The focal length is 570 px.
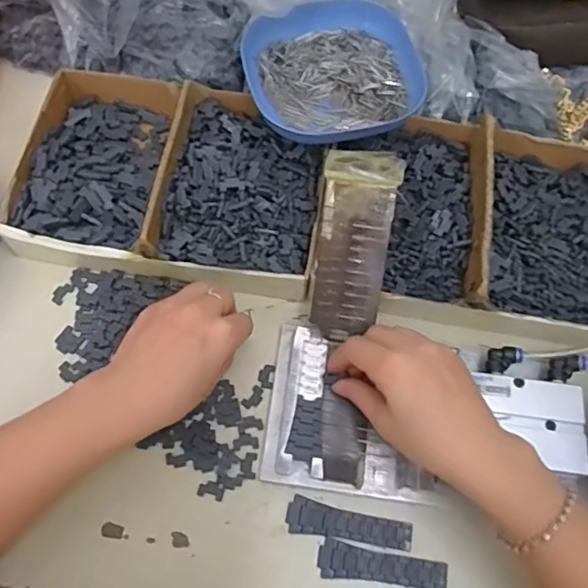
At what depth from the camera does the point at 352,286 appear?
41.3 cm

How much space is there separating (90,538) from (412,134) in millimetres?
401

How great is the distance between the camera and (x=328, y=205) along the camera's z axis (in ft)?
1.344

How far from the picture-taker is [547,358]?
430 millimetres

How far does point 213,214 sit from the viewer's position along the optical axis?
1.463ft

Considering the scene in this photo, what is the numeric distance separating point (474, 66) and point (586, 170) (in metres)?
0.135

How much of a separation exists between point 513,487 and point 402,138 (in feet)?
0.987

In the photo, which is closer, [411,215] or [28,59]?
[411,215]

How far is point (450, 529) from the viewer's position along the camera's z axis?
386 millimetres

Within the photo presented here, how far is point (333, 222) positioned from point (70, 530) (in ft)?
0.915

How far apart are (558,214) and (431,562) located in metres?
0.289

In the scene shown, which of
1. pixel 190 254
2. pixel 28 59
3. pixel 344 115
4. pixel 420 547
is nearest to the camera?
pixel 420 547

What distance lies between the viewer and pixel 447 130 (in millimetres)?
486

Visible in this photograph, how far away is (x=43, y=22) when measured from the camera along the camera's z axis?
0.529 m

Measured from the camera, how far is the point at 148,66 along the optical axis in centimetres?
50.3

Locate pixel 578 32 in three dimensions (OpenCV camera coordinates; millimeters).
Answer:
(249, -229, 501)

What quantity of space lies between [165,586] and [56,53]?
466 millimetres

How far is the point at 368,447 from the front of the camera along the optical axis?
0.401 m

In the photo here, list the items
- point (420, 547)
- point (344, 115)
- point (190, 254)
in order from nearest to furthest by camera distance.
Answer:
point (420, 547), point (190, 254), point (344, 115)

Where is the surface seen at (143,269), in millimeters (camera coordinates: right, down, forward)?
(-122, -20, 459)

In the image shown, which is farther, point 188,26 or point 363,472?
point 188,26

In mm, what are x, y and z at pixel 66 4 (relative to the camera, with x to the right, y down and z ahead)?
(-200, -256, 502)
